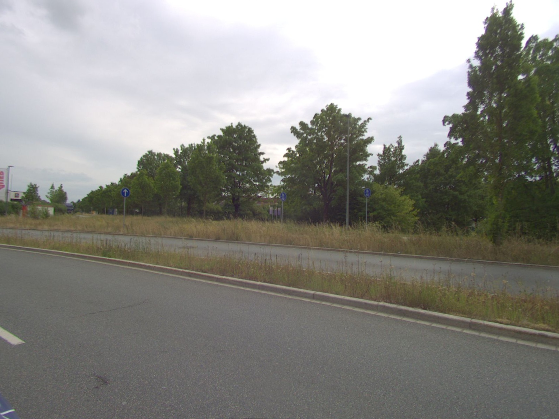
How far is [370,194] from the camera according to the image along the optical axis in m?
24.0

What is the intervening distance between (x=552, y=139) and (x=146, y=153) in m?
62.7

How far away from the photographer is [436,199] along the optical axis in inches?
1679

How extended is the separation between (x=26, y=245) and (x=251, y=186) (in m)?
25.7

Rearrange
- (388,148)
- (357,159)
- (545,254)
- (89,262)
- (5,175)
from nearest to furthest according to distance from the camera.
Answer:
(89,262) < (545,254) < (357,159) < (388,148) < (5,175)

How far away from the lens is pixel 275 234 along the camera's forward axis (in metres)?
17.0

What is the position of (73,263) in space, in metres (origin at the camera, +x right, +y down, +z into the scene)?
(-5.61, 1.43, 9.17)

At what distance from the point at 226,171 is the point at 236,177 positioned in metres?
3.04

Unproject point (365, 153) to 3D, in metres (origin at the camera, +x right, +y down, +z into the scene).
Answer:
(6.20, -3.98, 25.81)

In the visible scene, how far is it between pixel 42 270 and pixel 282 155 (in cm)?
2140

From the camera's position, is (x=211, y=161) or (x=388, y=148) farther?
(x=388, y=148)

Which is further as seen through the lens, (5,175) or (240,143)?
(5,175)

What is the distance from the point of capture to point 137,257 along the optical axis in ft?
35.0

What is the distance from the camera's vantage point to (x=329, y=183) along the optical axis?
28.0 meters

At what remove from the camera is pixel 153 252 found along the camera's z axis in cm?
1126

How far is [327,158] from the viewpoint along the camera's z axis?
27278 millimetres

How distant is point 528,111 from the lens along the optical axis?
1062 cm

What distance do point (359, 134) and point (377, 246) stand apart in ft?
54.6

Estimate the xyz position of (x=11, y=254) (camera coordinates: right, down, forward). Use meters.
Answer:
(-8.86, 1.44, 10.93)

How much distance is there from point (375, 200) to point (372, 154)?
3.30 meters

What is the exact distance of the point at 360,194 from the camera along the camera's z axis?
92.6ft

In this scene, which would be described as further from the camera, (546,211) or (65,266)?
(546,211)

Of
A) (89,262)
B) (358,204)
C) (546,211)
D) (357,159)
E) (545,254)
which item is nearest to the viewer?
(89,262)
